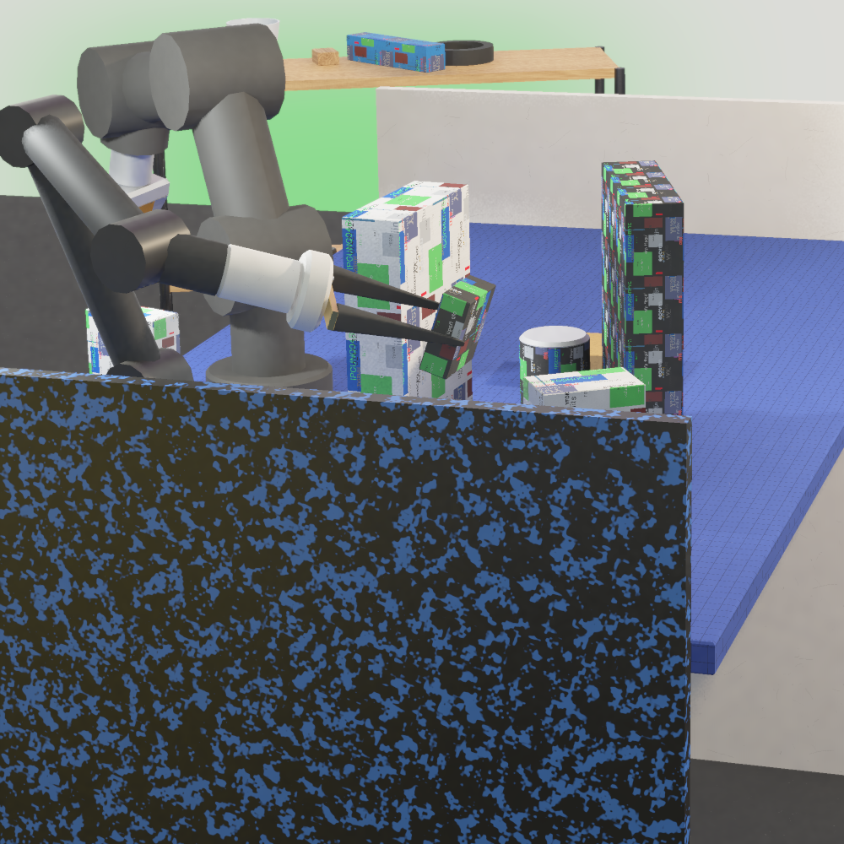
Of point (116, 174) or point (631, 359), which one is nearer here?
point (631, 359)

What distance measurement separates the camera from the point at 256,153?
293.2cm

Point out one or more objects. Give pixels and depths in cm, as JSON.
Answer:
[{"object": "box", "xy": [458, 324], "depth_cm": 231.7}]

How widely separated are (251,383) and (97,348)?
0.946 ft

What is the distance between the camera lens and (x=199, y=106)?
2.92 m

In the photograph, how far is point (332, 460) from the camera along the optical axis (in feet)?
7.05

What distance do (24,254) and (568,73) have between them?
327.5 centimetres

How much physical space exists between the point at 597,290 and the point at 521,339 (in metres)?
0.64

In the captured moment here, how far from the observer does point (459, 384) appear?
271.4 centimetres

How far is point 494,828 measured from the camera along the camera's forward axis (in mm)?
2198

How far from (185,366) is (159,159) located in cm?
158.0

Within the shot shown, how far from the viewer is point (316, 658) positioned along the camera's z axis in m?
2.21

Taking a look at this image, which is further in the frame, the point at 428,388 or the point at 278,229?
the point at 278,229

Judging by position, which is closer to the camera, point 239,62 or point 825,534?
point 239,62

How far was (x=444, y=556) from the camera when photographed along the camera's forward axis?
84.29 inches

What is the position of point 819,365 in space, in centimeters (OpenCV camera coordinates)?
(45.6, -6.4, 306.5)

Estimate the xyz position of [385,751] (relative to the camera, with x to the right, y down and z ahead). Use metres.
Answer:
(-0.030, 0.273, 2.210)

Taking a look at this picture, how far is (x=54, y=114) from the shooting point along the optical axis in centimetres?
254.8
